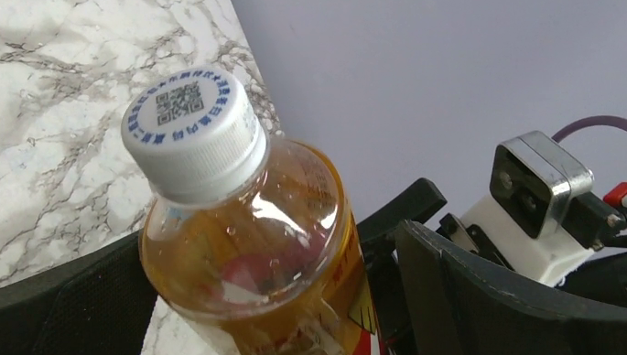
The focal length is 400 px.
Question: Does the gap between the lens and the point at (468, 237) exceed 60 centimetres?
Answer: nope

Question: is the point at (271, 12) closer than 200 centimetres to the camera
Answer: yep

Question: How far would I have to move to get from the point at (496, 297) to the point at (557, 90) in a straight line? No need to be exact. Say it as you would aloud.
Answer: sixty-seven centimetres

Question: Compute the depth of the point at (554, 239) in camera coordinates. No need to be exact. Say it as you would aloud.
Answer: twenty centimetres

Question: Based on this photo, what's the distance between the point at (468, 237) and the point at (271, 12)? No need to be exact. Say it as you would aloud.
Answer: sixty-four centimetres

